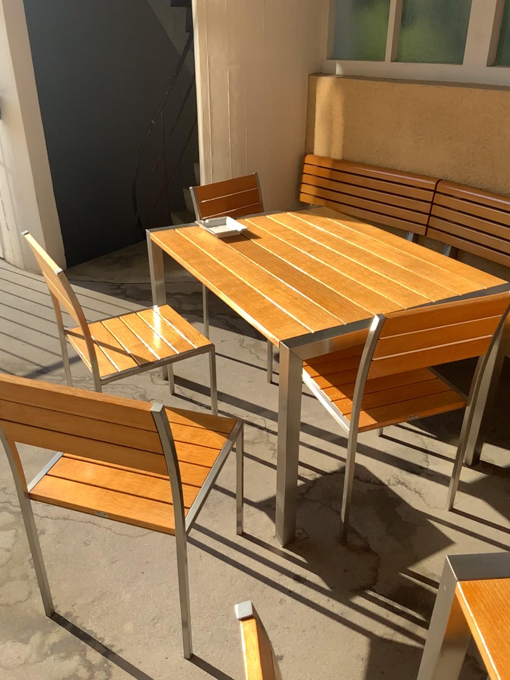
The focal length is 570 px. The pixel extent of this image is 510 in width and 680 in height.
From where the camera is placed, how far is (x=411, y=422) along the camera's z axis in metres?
2.49

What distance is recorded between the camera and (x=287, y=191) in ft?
12.5

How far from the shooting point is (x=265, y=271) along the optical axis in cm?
201

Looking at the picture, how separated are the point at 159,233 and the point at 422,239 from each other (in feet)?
5.03

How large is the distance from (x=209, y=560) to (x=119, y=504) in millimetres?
545

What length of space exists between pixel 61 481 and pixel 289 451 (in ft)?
2.80

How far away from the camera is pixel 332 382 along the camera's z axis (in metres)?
1.95

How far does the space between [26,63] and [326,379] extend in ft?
9.33

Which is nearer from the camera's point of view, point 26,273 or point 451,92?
point 451,92

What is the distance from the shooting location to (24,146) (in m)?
3.55

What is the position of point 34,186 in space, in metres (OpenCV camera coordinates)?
(-1.44, -0.99, 3.68)

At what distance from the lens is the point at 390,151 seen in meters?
3.27

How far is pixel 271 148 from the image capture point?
12.0ft

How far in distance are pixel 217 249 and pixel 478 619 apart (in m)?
1.64

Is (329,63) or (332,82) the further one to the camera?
(329,63)

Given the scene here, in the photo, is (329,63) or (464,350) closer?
(464,350)

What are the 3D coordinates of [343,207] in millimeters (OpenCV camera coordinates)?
(548, -828, 3594)

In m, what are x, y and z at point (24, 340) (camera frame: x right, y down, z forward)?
(-1.27, 0.01, 3.10)

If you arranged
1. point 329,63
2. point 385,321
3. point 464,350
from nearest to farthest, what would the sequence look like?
point 385,321
point 464,350
point 329,63

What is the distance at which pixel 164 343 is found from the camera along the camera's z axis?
2.11 m

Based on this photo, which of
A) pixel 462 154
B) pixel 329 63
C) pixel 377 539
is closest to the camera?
pixel 377 539

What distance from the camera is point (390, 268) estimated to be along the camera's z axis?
2.03m

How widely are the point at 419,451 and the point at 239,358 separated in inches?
42.2
